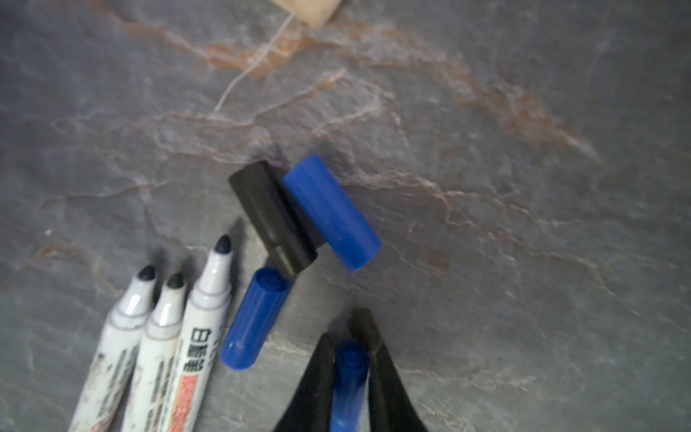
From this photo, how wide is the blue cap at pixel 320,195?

Approx. 1.2 centimeters.

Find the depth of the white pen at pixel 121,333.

Approx. 8.9 centimeters.

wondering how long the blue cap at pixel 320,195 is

Approx. 3.4 centimeters.

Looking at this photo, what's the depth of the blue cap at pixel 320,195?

Approx. 7.1 centimeters.

